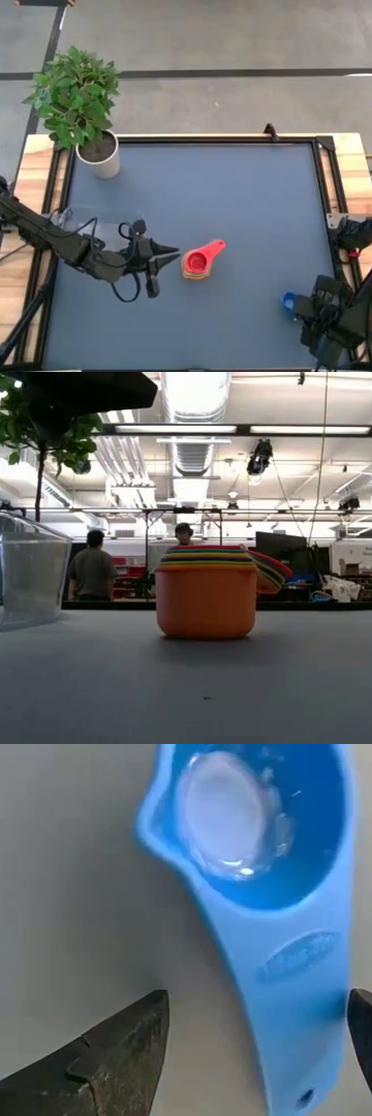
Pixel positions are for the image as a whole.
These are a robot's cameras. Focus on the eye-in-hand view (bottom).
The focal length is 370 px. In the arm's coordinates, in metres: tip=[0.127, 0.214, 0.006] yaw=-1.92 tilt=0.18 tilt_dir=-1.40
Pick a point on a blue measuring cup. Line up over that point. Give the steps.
Blue measuring cup: pixel (263, 869)
Where the gripper would land: (270, 1014)
Gap right in the image: about -0.002 m
Gap up in the image: about 0.041 m
Image right, in the arm's axes = (cos(yaw), sin(yaw)) = (cos(-1.92), sin(-1.92)) = (-0.342, -0.940)
Image up, in the arm's axes = (-sin(yaw), cos(yaw)) = (0.940, -0.342)
Move = gap right * image right + gap up * image up = -0.002 * (-0.342, -0.940) + 0.041 * (0.940, -0.342) = (0.039, -0.012) m
Goal = tip + move = (0.127, 0.214) + (0.039, -0.012) = (0.166, 0.202) m
Length of the move = sqrt(0.039^2 + (-0.012)^2) = 0.041 m
Lined up before moving (within 0.02 m)? 0.041 >= 0.02, so no
